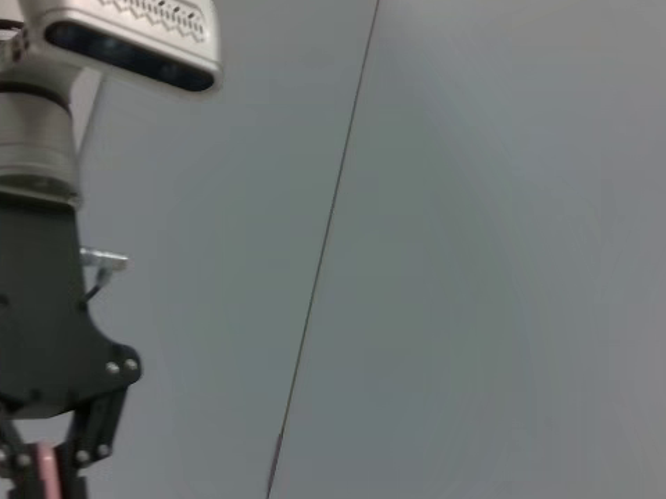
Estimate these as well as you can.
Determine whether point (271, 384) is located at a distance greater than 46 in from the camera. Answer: no
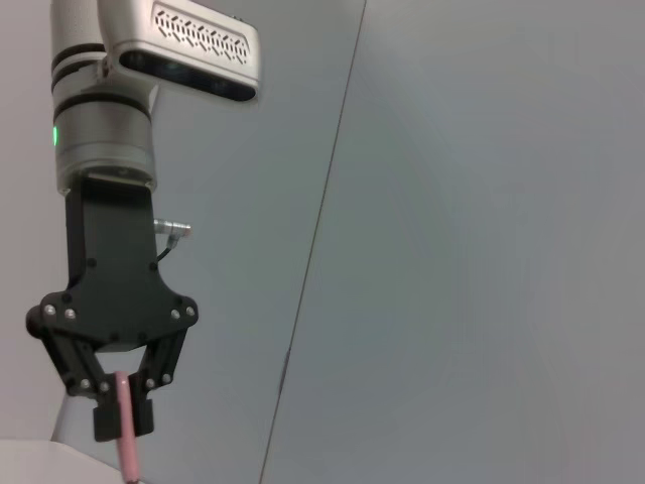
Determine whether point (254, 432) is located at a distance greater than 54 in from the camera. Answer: no
